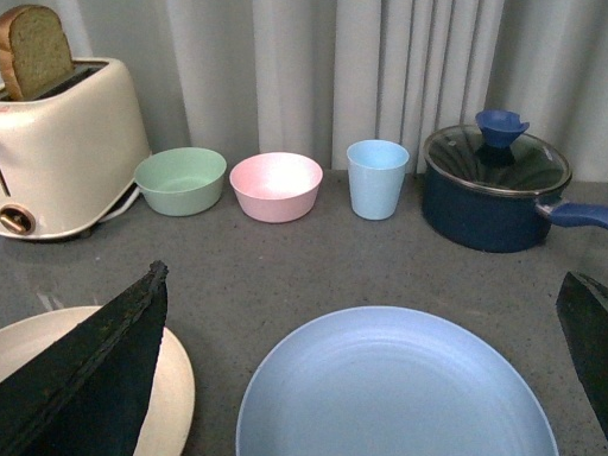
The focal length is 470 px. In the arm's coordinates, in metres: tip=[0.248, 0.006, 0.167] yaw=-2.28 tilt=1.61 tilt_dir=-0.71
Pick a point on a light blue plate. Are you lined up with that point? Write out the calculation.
Light blue plate: pixel (396, 393)
Spot straight below the gripper: below the picture
Offset right in the picture ≈ 0.045 m
Offset up in the picture ≈ 0.178 m
Picture right, in the arm's axes = (cos(yaw), sin(yaw)) = (cos(-2.28), sin(-2.28)) = (-0.651, -0.759)
Picture up, in the arm's axes = (-sin(yaw), cos(yaw)) = (0.759, -0.651)
Move = offset right · picture right + offset up · picture up = 0.045 · (-0.651, -0.759) + 0.178 · (0.759, -0.651) = (0.106, -0.150) m
Target = tip + move = (0.248, 0.006) + (0.106, -0.150) = (0.354, -0.144) m
Length of the move = √(0.106² + (-0.150)²) = 0.184 m
Lined up (within 0.02 m)? 0.184 ≥ 0.02, so no
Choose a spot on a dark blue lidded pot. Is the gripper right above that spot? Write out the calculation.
Dark blue lidded pot: pixel (498, 187)
Spot straight below the gripper: below the picture
Offset right in the picture ≈ 0.176 m
Offset up in the picture ≈ 0.365 m
Picture right, in the arm's axes = (cos(yaw), sin(yaw)) = (cos(-2.28), sin(-2.28)) = (-0.651, -0.759)
Picture up, in the arm's axes = (-sin(yaw), cos(yaw)) = (0.759, -0.651)
Move = offset right · picture right + offset up · picture up = 0.176 · (-0.651, -0.759) + 0.365 · (0.759, -0.651) = (0.162, -0.371) m
Target = tip + move = (0.248, 0.006) + (0.162, -0.371) = (0.410, -0.365) m
Length of the move = √(0.162² + (-0.371)²) = 0.405 m
Lined up (within 0.02 m)? 0.405 ≥ 0.02, so no
